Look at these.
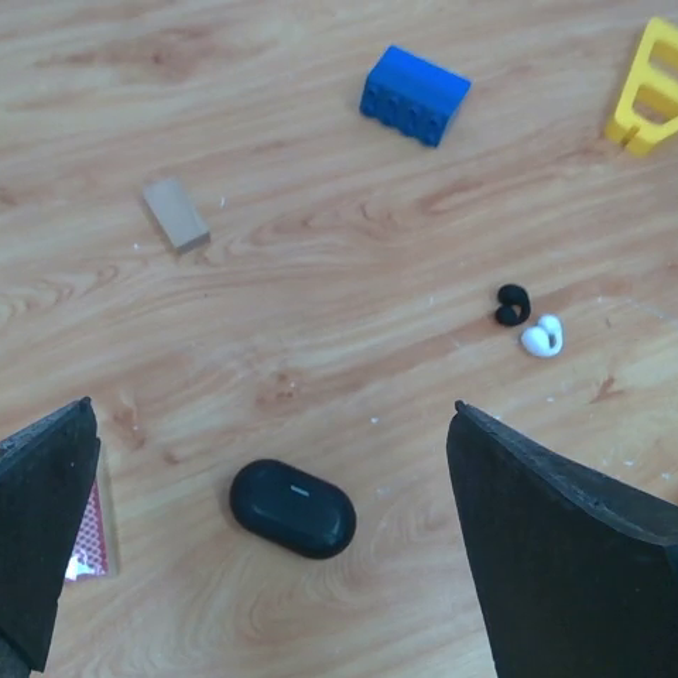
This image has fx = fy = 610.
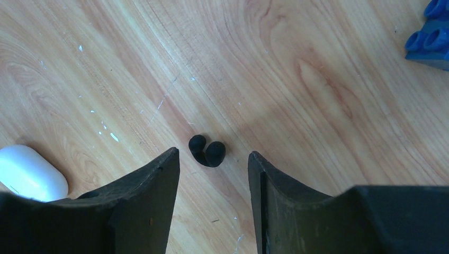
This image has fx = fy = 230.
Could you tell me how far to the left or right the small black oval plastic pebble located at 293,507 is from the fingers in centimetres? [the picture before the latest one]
right: 0.9 cm
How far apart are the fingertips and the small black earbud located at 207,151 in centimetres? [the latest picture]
0.7 cm
